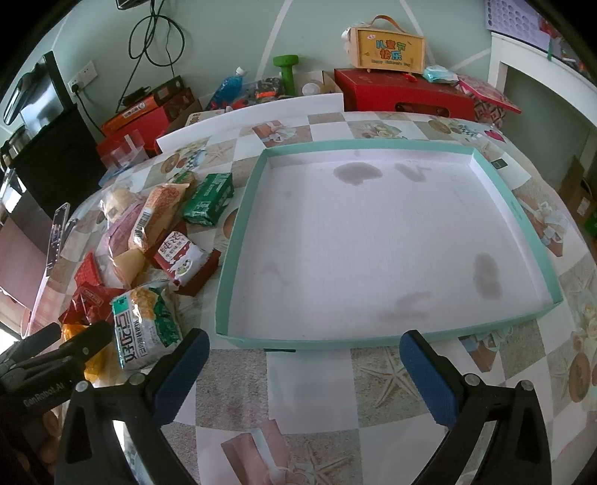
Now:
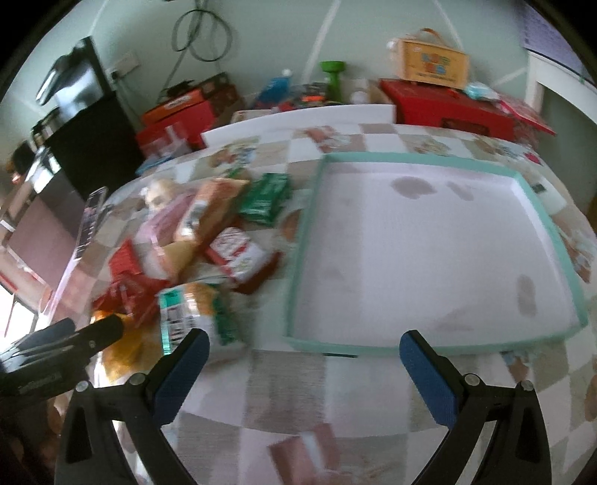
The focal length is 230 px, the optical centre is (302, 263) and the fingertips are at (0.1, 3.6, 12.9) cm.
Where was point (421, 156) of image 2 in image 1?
[368, 140]
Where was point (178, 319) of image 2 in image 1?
[127, 324]
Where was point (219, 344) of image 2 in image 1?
[163, 345]
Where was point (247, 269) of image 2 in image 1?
[186, 271]
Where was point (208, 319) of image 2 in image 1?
[150, 322]
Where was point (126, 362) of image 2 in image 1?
[92, 371]
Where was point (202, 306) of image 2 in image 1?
[144, 310]
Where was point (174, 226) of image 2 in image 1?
[128, 235]
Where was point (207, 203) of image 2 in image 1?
[152, 210]
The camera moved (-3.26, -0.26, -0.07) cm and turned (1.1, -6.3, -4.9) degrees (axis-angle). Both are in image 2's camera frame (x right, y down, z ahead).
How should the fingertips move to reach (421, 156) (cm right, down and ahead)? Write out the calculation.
Match in image 1: (368, 140)
Lens distortion: too large to triangulate
Depth by eye ≈ 23.7 cm
Right of the camera ≈ 14.9 cm
Down from the camera ≈ -13.4 cm
From the fingertips = (right, down, depth) − fingertips = (14.9, -13.4, 23.7) − (0.1, 3.6, 12.9) = (14.8, -17.0, 10.8) cm
Is that point where the fingertips would close? no
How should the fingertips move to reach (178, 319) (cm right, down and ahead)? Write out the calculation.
Match in image 1: (127, 324)
Lens distortion: too large to triangulate
Depth by eye ≈ 15.3 cm
Right of the camera ≈ -9.4 cm
Down from the camera ≈ 4.3 cm
From the fingertips = (right, down, depth) − fingertips = (-9.4, 4.3, 15.3) − (0.1, 3.6, 12.9) = (-9.5, 0.7, 2.4) cm
Is that point where the fingertips would close? no
